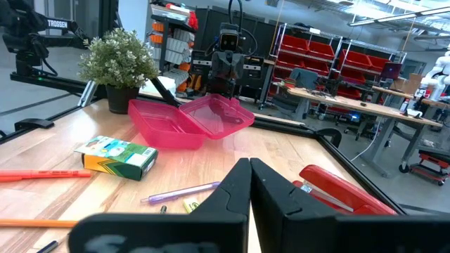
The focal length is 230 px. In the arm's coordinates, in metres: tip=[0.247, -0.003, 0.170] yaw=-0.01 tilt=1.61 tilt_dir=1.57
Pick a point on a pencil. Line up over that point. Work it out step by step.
Pencil: at (27, 223)
Going straight down, the gripper lands: below the picture
Gap right in the picture ≈ -0.204 m
Gap up in the picture ≈ 0.111 m
Picture right, in the arm's axes = (cos(yaw), sin(yaw)) = (cos(-0.01), sin(-0.01)) = (1.000, -0.010)
Picture up, in the arm's axes = (-sin(yaw), cos(yaw)) = (0.010, 1.000)
Move = gap right * picture right + gap up * picture up = -0.204 * (1.000, -0.010) + 0.111 * (0.010, 1.000) = (-0.203, 0.113) m
Target = tip + move = (0.247, -0.003) + (-0.203, 0.113) = (0.044, 0.110) m
Distance to move = sqrt((-0.203)^2 + 0.113^2) = 0.232 m
Already lined up (within 0.02 m)? 0.232 >= 0.02, so no
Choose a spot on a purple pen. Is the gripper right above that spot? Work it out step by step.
Purple pen: at (172, 195)
Going straight down, the gripper lands: below the picture
Gap right in the picture ≈ -0.058 m
Gap up in the picture ≈ 0.204 m
Picture right, in the arm's axes = (cos(yaw), sin(yaw)) = (cos(-0.01), sin(-0.01)) = (1.000, -0.010)
Picture up, in the arm's axes = (-sin(yaw), cos(yaw)) = (0.010, 1.000)
Move = gap right * picture right + gap up * picture up = -0.058 * (1.000, -0.010) + 0.204 * (0.010, 1.000) = (-0.056, 0.205) m
Target = tip + move = (0.247, -0.003) + (-0.056, 0.205) = (0.191, 0.202) m
Distance to move = sqrt((-0.056)^2 + 0.205^2) = 0.213 m
Lined up (within 0.02 m)? 0.213 >= 0.02, so no
